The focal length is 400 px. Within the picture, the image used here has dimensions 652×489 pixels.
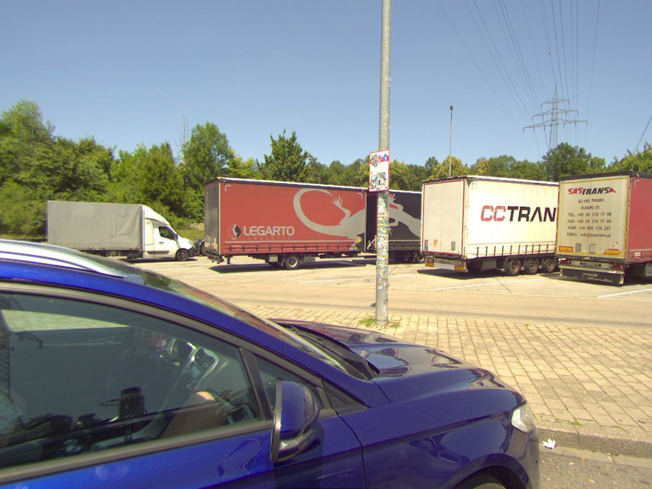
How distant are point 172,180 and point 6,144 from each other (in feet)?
55.6

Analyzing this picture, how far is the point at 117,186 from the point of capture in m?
40.6

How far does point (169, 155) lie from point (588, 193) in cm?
4168

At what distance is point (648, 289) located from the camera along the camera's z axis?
13150 millimetres

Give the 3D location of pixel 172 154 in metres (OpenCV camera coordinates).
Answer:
(-17.35, -9.71, 45.49)

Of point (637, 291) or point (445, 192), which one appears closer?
point (637, 291)

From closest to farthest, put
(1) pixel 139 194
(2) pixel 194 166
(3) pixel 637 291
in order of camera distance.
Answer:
(3) pixel 637 291 → (1) pixel 139 194 → (2) pixel 194 166

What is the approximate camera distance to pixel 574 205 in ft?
51.3

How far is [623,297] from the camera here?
1154 centimetres

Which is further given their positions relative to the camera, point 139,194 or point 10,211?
point 139,194

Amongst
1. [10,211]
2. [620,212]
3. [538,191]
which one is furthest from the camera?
[10,211]

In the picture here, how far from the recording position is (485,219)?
16.4m

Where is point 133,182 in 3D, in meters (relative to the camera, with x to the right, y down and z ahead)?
(-18.60, -5.75, 38.91)

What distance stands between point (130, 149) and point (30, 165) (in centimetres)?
992

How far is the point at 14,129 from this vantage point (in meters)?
39.6

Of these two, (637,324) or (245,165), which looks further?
(245,165)

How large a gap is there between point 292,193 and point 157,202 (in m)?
18.7

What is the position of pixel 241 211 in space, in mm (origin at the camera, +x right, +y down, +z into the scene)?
(-3745, -1413, 17813)

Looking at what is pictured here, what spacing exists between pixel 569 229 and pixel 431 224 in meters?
5.32

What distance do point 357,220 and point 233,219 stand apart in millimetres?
6597

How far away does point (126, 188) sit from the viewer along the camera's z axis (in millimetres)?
36893

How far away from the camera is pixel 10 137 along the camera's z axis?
39944 millimetres

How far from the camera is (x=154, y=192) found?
37221 millimetres
